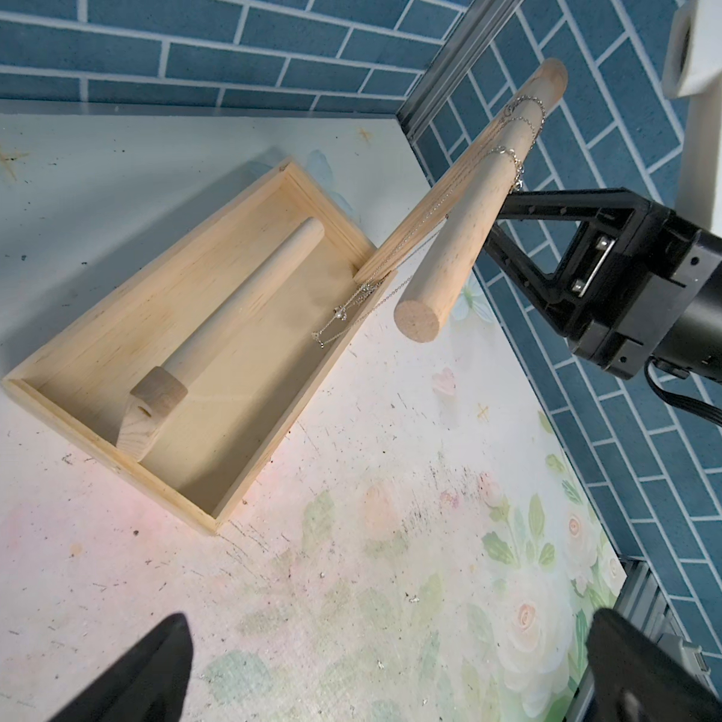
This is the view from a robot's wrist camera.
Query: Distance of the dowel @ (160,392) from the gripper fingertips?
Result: About 13.2 centimeters.
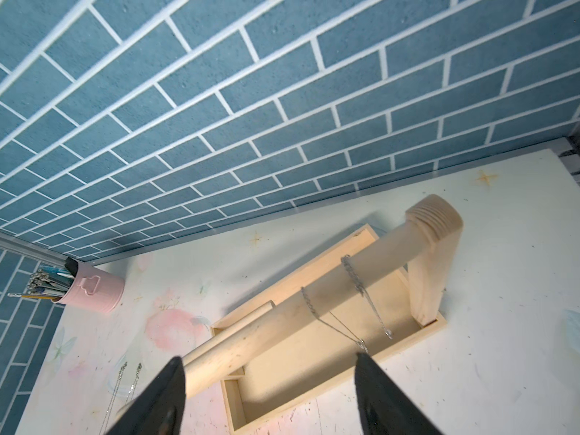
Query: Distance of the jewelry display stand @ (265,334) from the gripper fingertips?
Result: About 5.8 centimeters.
